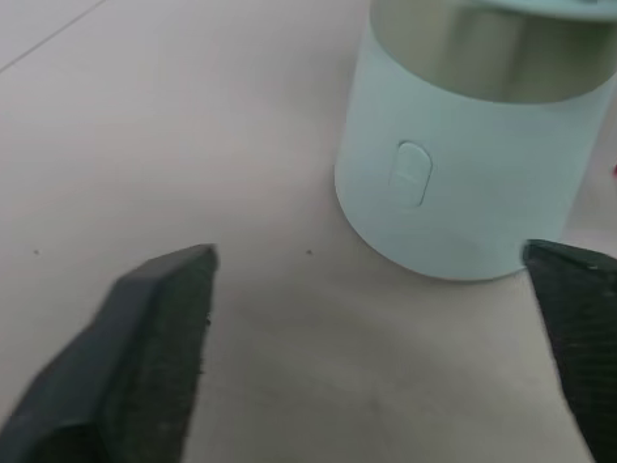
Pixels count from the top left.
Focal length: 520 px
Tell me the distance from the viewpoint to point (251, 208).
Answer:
6.6 inches
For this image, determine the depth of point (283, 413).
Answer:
4.7 inches
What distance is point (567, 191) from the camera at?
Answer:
5.2 inches
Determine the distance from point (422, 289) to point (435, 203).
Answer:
1.1 inches
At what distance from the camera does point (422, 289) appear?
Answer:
5.7 inches
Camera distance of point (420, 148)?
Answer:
4.9 inches
